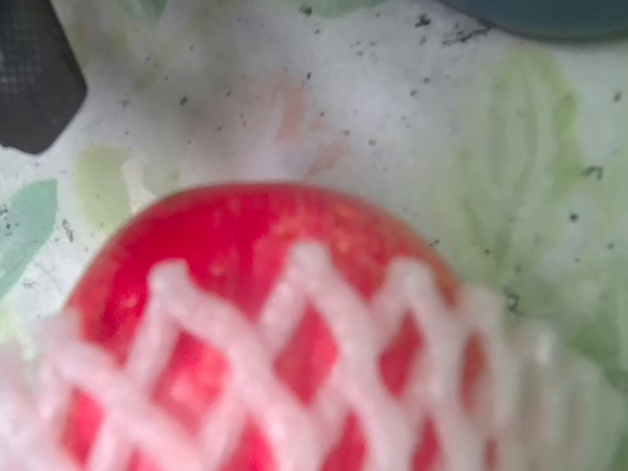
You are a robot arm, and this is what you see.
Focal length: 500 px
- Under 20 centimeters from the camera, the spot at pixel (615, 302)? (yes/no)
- Yes.
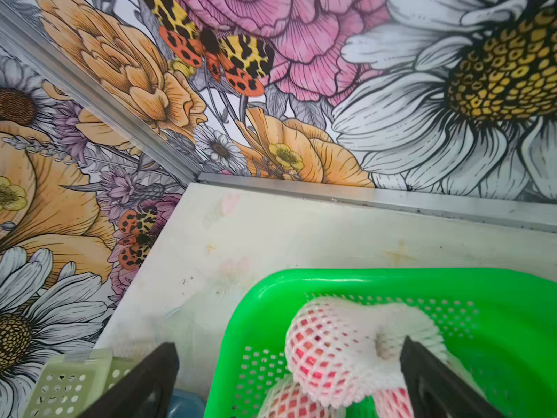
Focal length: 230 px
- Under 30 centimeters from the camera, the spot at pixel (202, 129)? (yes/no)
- No.
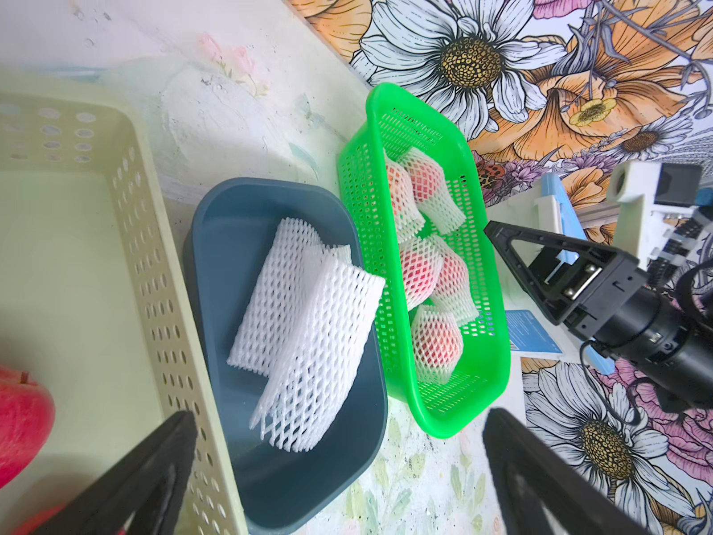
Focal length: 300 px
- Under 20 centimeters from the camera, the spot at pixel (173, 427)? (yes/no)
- Yes.
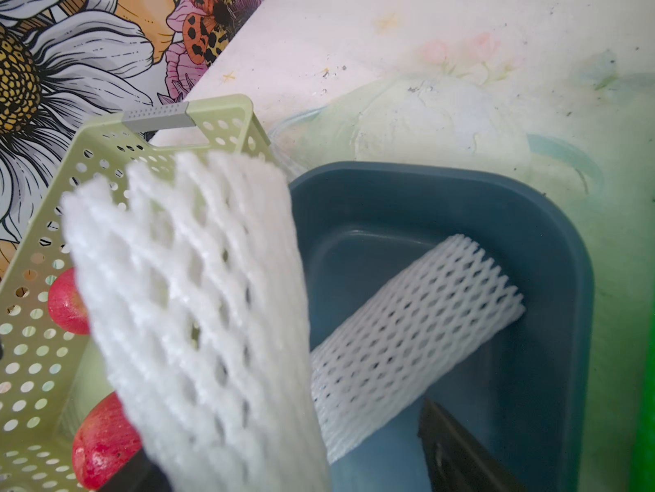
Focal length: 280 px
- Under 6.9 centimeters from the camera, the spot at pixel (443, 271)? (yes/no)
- No.
